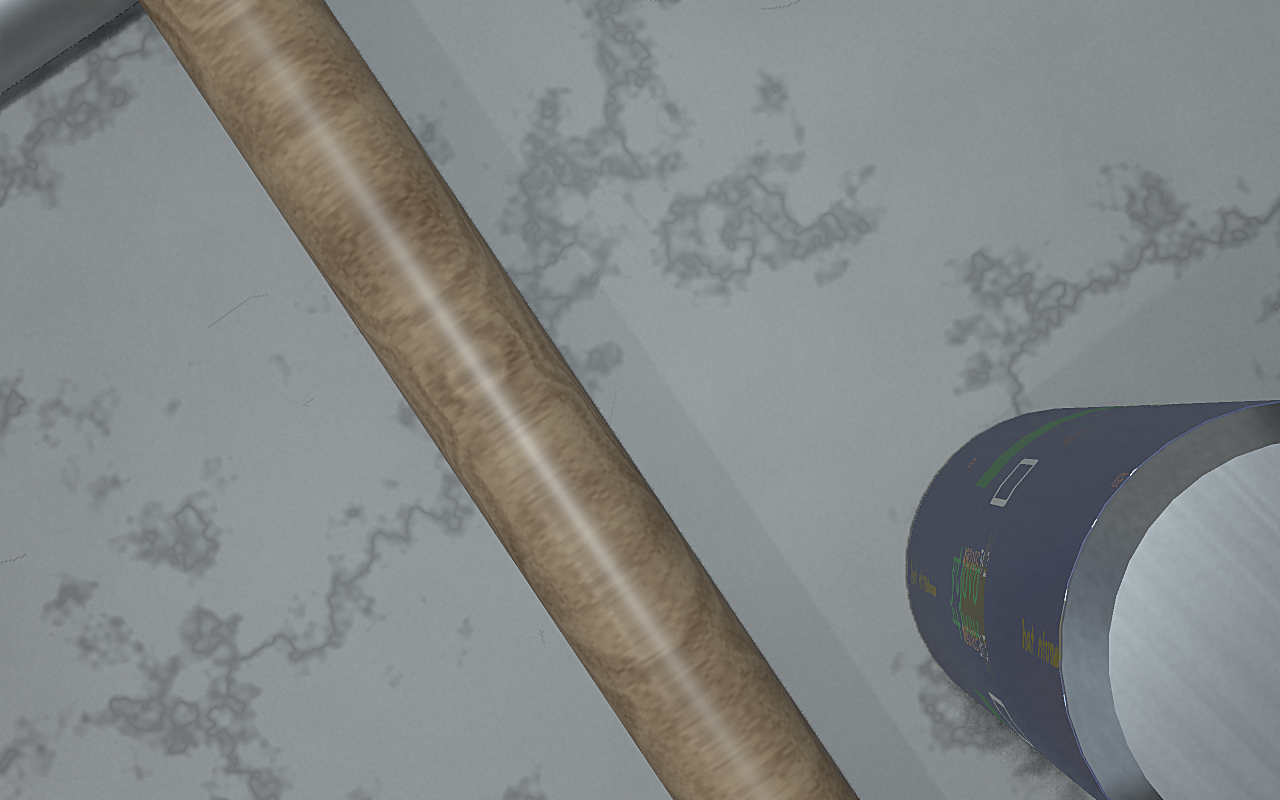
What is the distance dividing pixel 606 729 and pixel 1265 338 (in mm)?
129

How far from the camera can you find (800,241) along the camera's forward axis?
349 mm

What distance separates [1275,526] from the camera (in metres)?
0.215

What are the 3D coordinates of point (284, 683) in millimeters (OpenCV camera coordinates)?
(-60, 48, 348)

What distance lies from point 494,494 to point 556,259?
1.79 inches

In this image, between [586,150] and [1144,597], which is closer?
[1144,597]

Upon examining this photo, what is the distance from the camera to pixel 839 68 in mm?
349

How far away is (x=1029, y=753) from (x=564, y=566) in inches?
3.44

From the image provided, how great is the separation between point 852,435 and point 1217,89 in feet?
0.278

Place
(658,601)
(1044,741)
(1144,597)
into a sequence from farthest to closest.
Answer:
(658,601), (1044,741), (1144,597)

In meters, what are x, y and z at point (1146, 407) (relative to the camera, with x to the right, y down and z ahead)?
(0.066, 0.001, 0.272)

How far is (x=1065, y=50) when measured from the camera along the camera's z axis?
35.0 cm

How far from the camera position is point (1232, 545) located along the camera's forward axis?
21.5cm

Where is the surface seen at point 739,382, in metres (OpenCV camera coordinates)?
(0.017, -0.003, 0.349)

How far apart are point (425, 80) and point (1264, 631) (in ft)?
0.608

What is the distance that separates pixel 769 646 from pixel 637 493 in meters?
0.040

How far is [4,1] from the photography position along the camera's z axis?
1.064ft

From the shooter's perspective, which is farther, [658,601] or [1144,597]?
[658,601]

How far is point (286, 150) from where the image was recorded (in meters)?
0.325

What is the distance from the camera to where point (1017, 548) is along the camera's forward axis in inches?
9.93

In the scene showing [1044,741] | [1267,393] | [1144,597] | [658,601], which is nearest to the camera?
[1144,597]

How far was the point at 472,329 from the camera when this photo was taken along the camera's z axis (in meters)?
0.324
